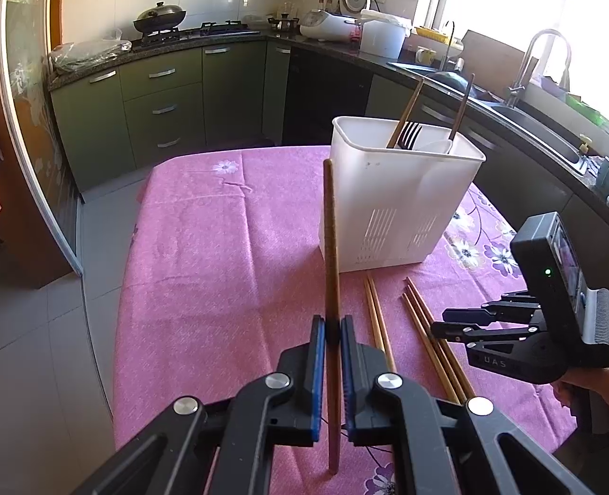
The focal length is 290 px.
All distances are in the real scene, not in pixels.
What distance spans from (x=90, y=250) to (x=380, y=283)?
4.824ft

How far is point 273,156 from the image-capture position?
48.5 centimetres

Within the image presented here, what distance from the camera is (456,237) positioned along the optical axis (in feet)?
1.265

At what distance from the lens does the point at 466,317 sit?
0.829 feet

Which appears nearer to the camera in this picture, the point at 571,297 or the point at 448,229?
the point at 571,297

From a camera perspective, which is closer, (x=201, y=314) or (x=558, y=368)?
(x=558, y=368)

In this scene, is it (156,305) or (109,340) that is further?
(109,340)

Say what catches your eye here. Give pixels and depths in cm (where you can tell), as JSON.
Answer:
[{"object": "tap", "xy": [530, 57], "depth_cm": 68.6}, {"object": "pink cloth", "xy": [220, 247], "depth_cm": 33.5}, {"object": "wok", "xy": [161, 19]}]

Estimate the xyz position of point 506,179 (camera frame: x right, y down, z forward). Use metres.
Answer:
(0.576, -0.201, 0.674)

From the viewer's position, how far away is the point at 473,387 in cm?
23.2

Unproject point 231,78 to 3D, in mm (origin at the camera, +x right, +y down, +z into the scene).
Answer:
(-449, -996, 1482)

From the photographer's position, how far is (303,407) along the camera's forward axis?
7.3cm

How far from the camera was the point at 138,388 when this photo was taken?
0.693 ft

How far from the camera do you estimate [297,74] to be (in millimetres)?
1319

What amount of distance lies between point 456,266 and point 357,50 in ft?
3.991

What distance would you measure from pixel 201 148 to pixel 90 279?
3.461 ft

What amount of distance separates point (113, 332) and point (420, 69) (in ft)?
5.414

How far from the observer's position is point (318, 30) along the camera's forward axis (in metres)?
1.171
